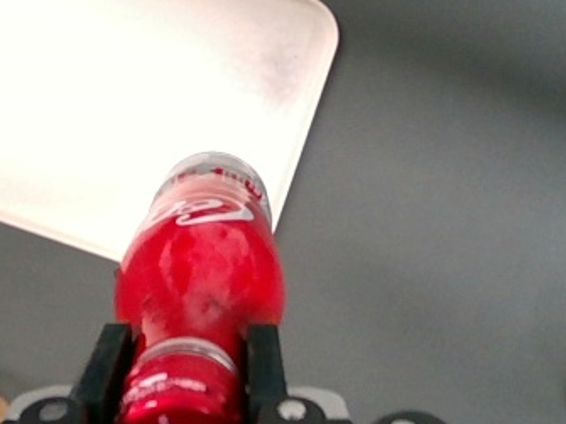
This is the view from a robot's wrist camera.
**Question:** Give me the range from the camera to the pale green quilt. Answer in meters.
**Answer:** I can't find the pale green quilt in this picture.

**Question:** which is deeper the point at (208, 203) or the point at (303, 230)
**Answer:** the point at (303, 230)

**Question:** Depth of the point at (161, 394) from the viewer, in meters?
**Answer:** The camera is 0.119 metres from the point at (161, 394).

**Question:** coke bottle visible?
**Answer:** Yep

